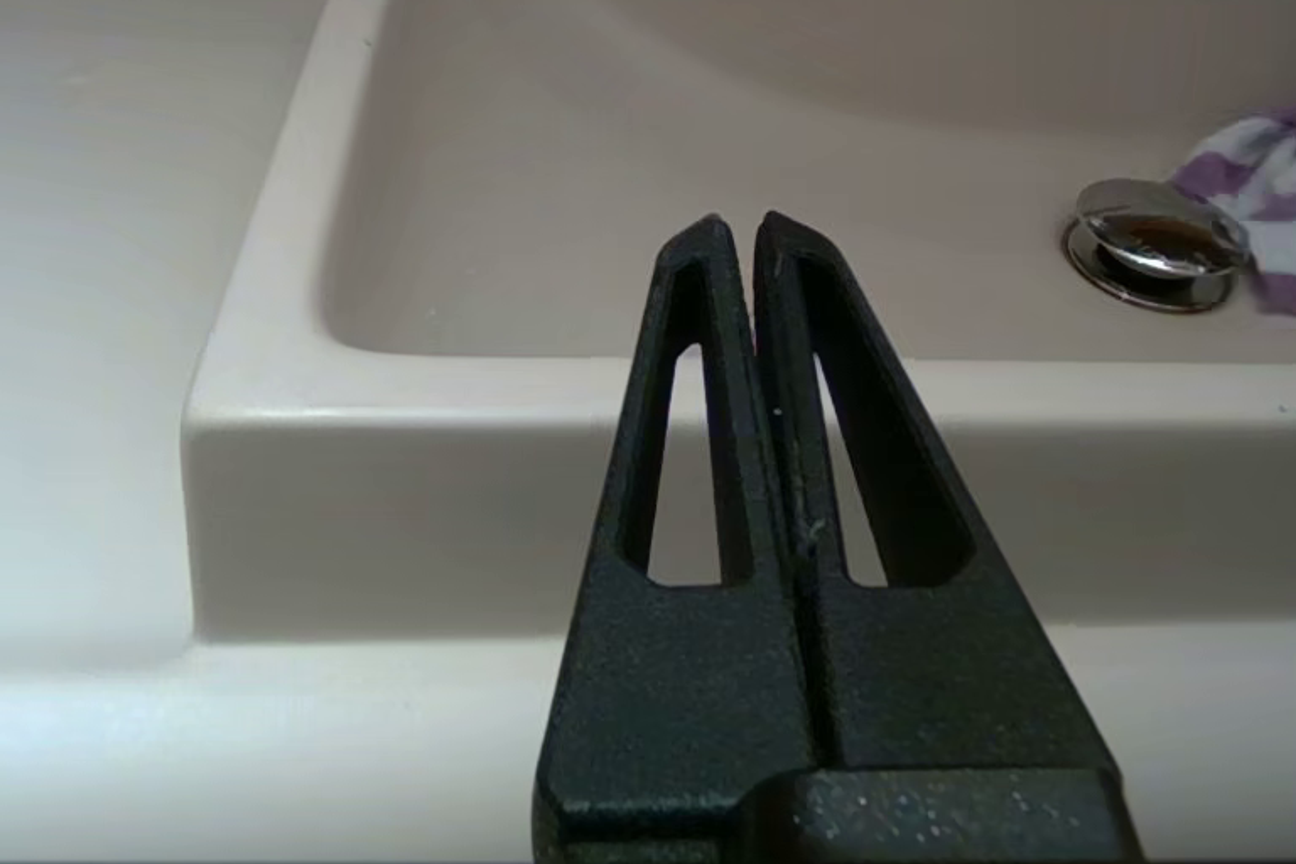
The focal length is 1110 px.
Which image direction, left or right, takes a centred tool toward the chrome drain plug?
Answer: right
Is there more horizontal room between the chrome drain plug and the right edge of the photo than between it and the left edge?
Answer: no
